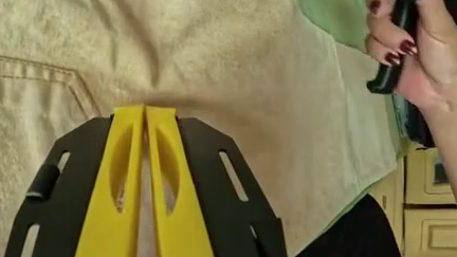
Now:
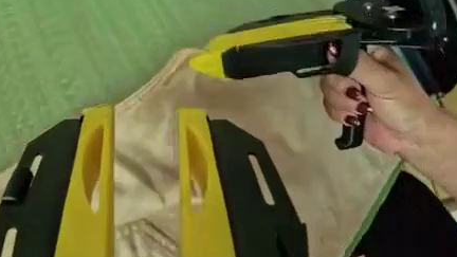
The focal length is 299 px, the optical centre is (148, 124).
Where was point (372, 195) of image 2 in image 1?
[344, 199]
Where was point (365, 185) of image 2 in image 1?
[341, 184]
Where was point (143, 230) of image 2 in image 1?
[68, 86]
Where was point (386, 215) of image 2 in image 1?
[341, 230]
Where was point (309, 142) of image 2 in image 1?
[306, 101]
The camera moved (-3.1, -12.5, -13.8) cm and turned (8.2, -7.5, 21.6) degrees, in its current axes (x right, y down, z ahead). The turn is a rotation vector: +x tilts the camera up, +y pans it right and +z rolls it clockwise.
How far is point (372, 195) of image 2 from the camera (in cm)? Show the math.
Match in image 1: (344, 199)
Lens distortion: too large to triangulate
Depth ≈ 60.8 cm
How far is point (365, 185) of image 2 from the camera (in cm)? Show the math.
Match in image 1: (341, 184)
Lens distortion: too large to triangulate
Depth ≈ 61.0 cm
